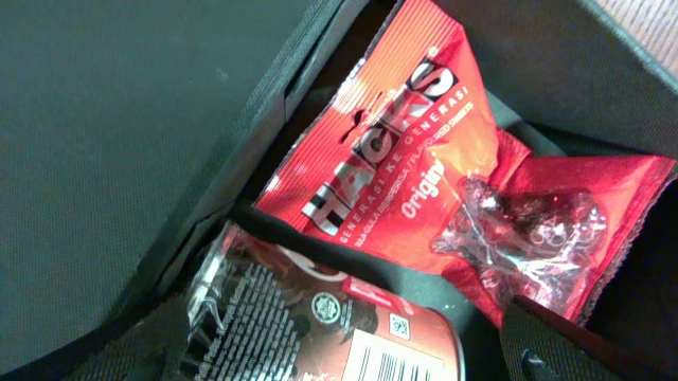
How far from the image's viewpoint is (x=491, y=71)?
0.16 m

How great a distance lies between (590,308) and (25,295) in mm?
198

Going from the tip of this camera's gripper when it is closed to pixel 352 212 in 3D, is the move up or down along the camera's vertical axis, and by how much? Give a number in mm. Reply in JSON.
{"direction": "up", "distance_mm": 25}

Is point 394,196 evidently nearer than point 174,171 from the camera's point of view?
No

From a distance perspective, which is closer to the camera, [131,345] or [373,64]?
[131,345]

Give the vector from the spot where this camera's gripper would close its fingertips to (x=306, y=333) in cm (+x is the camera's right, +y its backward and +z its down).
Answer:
(-1.0, -1.3, 1.2)

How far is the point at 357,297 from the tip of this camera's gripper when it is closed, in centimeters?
2.7

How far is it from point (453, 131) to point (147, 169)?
0.11 m

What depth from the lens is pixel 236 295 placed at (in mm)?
106

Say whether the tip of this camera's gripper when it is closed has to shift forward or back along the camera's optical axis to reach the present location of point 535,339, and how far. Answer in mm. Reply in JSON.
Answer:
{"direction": "back", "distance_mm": 18}

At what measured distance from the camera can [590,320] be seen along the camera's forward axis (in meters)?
0.16

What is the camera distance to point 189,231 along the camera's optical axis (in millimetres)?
97

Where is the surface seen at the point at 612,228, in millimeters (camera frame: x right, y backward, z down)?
(111, -139, 16)

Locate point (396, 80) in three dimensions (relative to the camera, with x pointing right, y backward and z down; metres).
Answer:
(0.023, -0.142, -0.045)

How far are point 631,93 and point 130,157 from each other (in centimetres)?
16.4

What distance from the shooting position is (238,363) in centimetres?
10.0

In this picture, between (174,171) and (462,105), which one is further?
(462,105)

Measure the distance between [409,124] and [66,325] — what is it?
12.7 centimetres

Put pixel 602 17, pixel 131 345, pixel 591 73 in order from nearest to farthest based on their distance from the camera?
pixel 131 345 < pixel 602 17 < pixel 591 73

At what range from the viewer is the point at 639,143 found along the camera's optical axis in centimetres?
14.1

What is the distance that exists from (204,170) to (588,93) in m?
0.15

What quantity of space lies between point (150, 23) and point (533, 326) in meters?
0.12

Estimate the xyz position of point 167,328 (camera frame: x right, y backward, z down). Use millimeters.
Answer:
(-44, -88, 36)

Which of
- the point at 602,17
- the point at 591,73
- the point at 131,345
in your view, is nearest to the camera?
the point at 131,345

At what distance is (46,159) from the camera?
0.285ft

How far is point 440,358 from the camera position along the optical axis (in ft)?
0.39

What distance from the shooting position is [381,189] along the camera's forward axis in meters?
0.14
